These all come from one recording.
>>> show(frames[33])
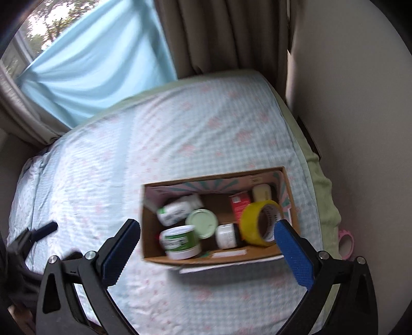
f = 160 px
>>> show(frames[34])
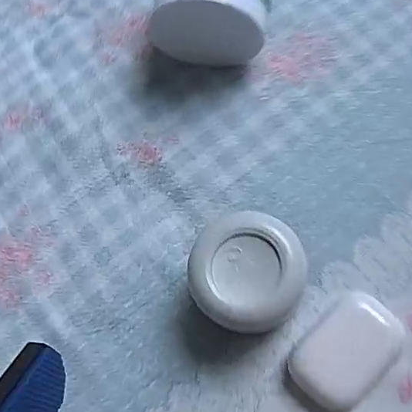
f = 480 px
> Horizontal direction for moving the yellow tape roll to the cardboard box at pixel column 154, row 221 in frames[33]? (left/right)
Left
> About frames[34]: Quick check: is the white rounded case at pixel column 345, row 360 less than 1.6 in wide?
No
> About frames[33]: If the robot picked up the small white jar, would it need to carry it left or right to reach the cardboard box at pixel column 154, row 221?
Left
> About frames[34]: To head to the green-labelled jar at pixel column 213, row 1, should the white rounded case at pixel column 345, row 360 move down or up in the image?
Up
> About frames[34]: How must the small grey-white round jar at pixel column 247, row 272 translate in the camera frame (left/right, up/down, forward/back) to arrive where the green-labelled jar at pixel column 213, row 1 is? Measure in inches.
0.8 in to the left, then 5.4 in up, then 0.9 in forward
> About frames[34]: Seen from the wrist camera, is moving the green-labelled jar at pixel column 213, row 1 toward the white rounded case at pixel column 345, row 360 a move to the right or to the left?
Right
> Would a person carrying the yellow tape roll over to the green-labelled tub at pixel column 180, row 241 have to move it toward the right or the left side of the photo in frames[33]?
Left
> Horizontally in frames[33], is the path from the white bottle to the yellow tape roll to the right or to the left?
Right
